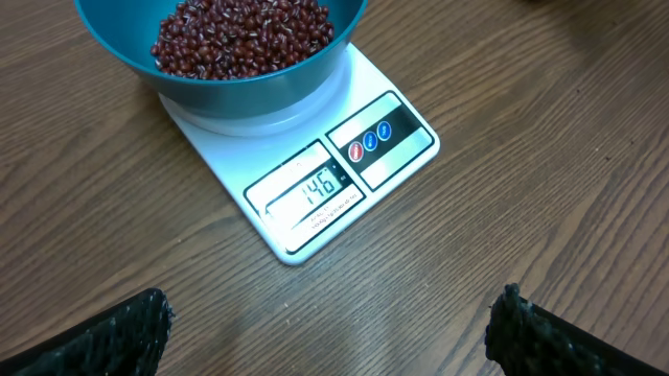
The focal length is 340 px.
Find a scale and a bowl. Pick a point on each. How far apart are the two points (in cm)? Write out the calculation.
Scale: at (309, 161), depth ≈ 24.3 cm
Bowl: at (121, 21), depth ≈ 20.8 cm
Difference in the image plane ≈ 14.2 cm
Depth difference = 24.3 - 20.8 = 3.5 cm
Total distance = √(difference in the image plane² + depth difference²) = √(14.2² + 3.5²) = 14.6 cm
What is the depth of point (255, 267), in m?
0.234
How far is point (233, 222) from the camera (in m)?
0.244
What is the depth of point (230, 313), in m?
0.222
